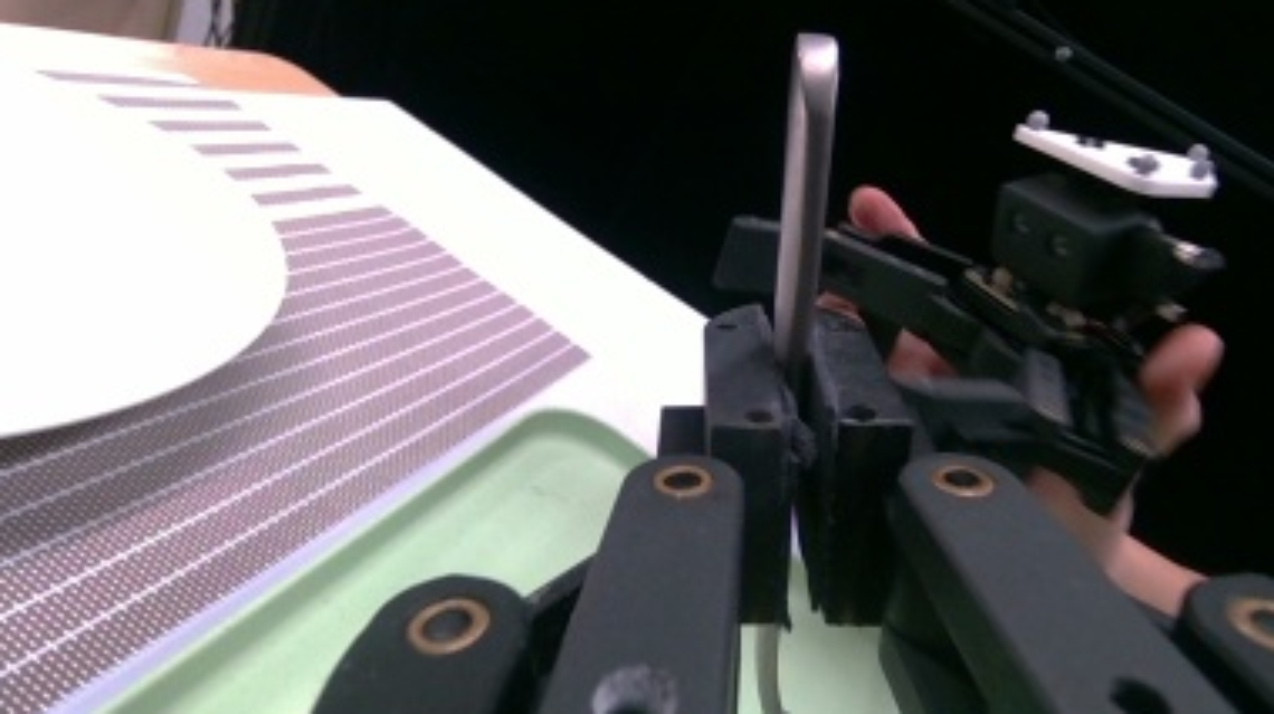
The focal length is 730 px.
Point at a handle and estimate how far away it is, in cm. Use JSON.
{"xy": [813, 172], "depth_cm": 8.4}
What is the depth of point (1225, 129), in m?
0.92
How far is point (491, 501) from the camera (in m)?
0.27
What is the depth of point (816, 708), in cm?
26.8
